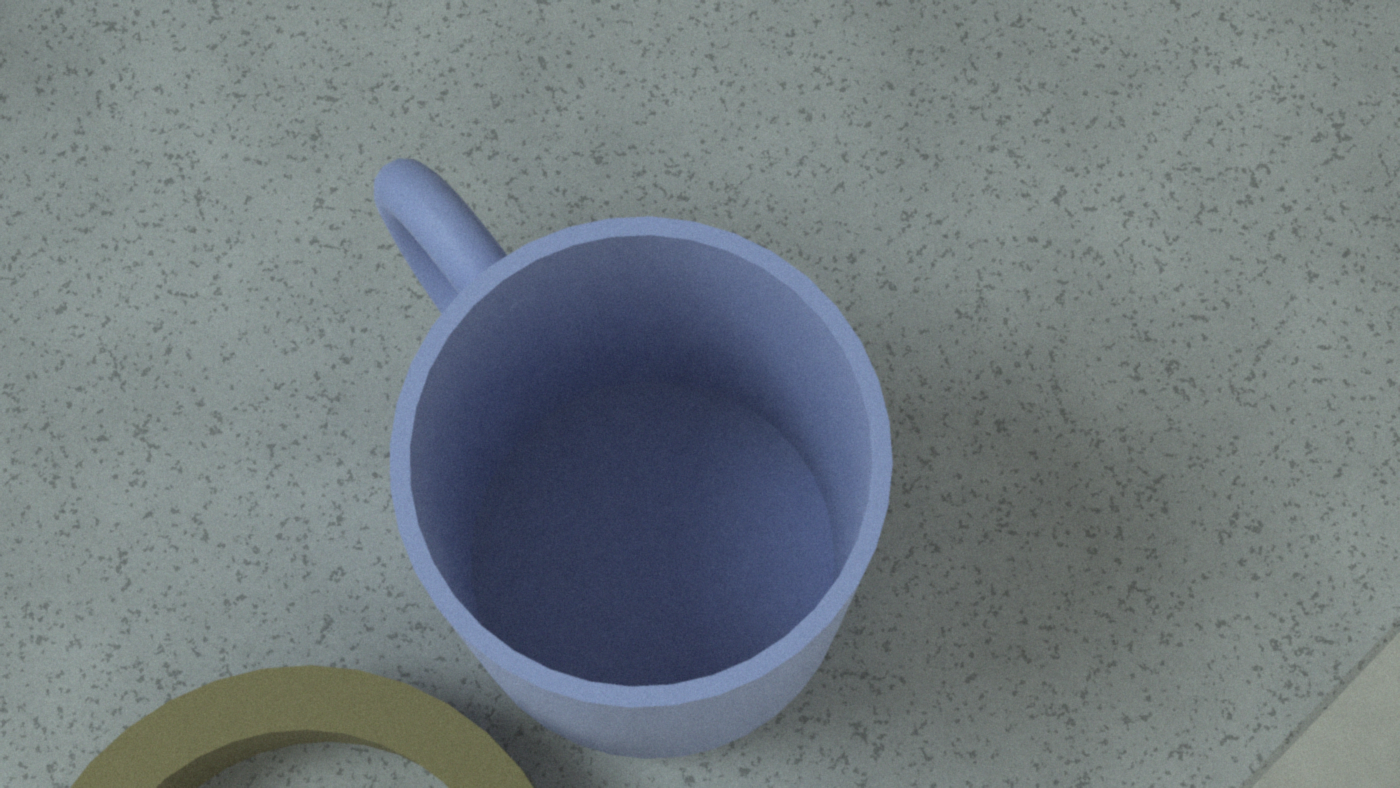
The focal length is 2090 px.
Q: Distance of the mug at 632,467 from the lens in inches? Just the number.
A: 15.8
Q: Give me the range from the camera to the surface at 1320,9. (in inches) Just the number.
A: 16.9
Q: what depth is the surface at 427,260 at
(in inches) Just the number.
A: 14.8
